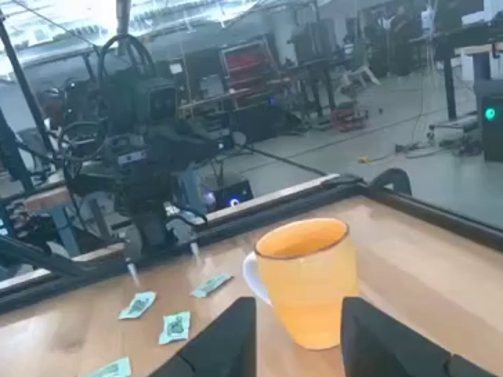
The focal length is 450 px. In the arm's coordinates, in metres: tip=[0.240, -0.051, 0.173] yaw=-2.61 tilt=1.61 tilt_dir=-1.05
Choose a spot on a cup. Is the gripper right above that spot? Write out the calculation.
Cup: at (300, 268)
Spot straight below the gripper: below the picture
Error right in the picture: about 0.000 m
Error up in the picture: about 0.249 m
Picture right, in the arm's axes = (cos(yaw), sin(yaw)) = (cos(-2.61), sin(-2.61)) = (-0.862, -0.507)
Picture up, in the arm's axes = (-sin(yaw), cos(yaw)) = (0.507, -0.862)
Move = error right * picture right + error up * picture up = 0.000 * (-0.862, -0.507) + 0.249 * (0.507, -0.862) = (0.126, -0.215) m
Target = tip + move = (0.240, -0.051) + (0.126, -0.215) = (0.366, -0.266) m
Distance to move = sqrt(0.126^2 + (-0.215)^2) = 0.249 m
Lined up (within 0.02 m)? 0.249 >= 0.02, so no
